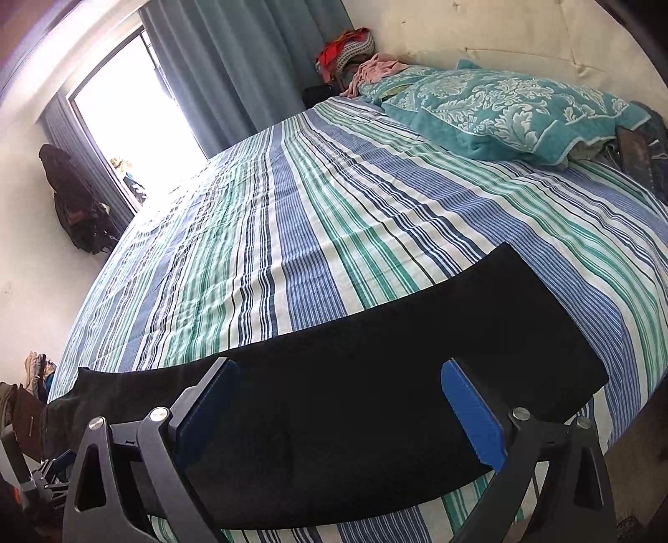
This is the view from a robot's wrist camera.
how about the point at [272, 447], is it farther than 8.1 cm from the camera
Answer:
Yes.
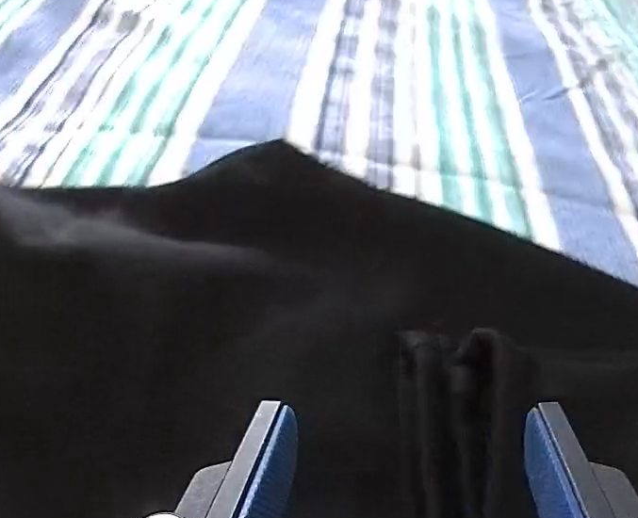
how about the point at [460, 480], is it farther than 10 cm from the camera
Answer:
Yes.
